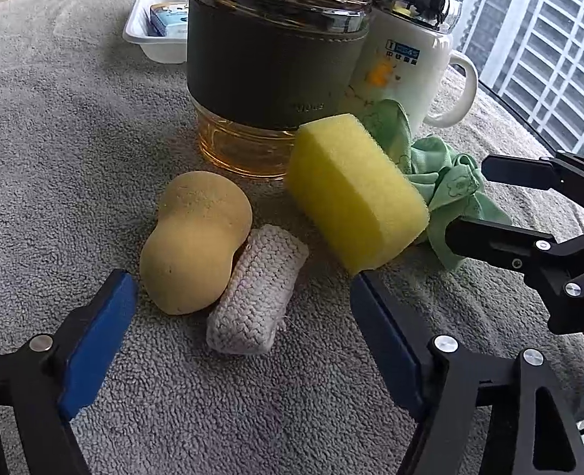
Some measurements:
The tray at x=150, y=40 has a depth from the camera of 20.5 centimeters.
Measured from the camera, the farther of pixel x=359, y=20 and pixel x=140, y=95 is pixel x=140, y=95.
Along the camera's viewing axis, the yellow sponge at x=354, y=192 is 12.6 centimeters out.
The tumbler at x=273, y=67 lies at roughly 12.3 centimeters from the camera.
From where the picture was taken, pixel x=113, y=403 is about 10.2 centimeters away.
